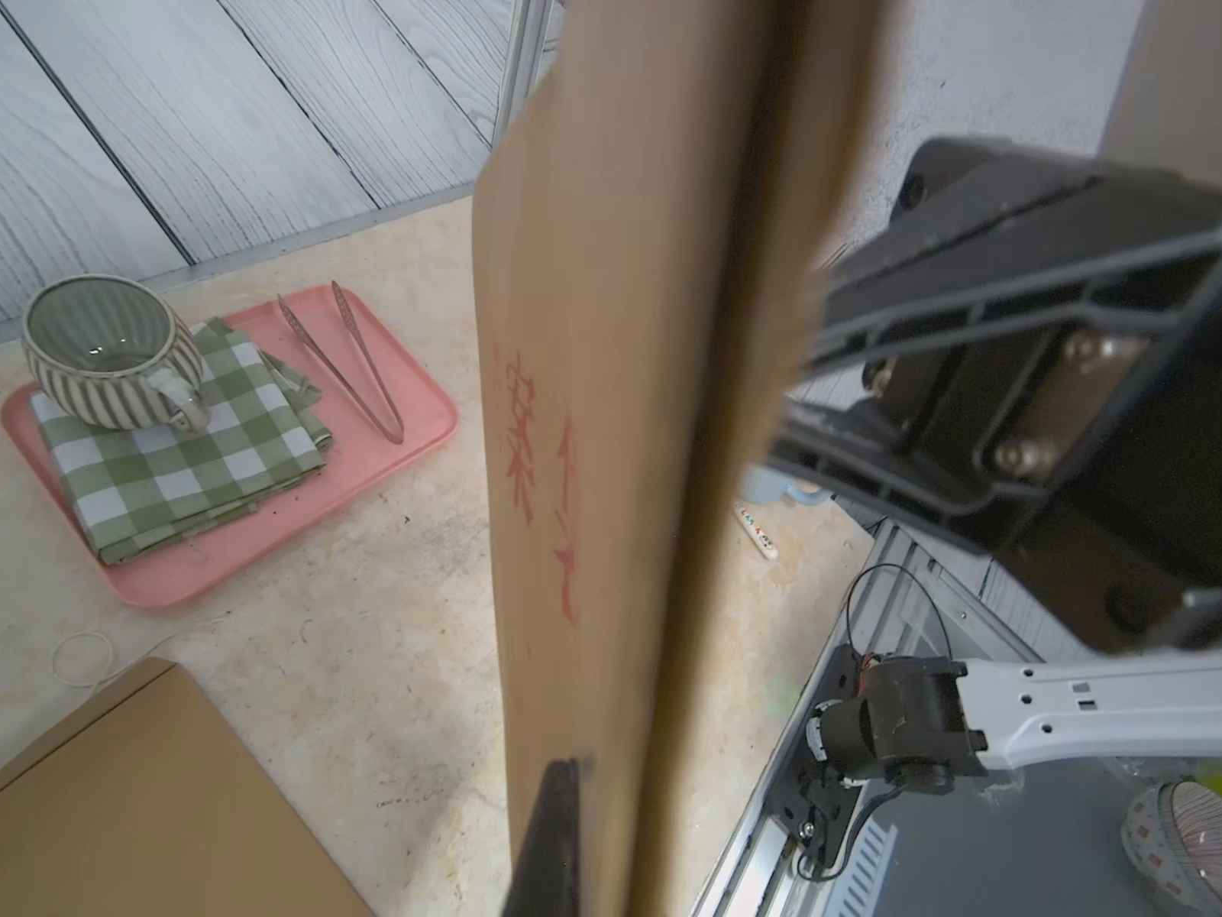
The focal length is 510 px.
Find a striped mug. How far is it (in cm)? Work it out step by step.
Pixel: (112, 354)
Edge pixels: (113, 428), (118, 277)
Size in pixels = √((118 − 113)² + (428 − 277)²) = 151 px
True size ≈ 10.6 cm
Depth = focal length × true size / size in pixels = 510 × 10.6 / 151 = 35.8 cm
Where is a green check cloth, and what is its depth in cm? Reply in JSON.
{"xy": [158, 485], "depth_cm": 39.3}
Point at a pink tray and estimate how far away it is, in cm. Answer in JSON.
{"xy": [173, 575], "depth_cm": 37.9}
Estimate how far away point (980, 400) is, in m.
0.096
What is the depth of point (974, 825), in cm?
50.0
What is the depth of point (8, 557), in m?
0.354
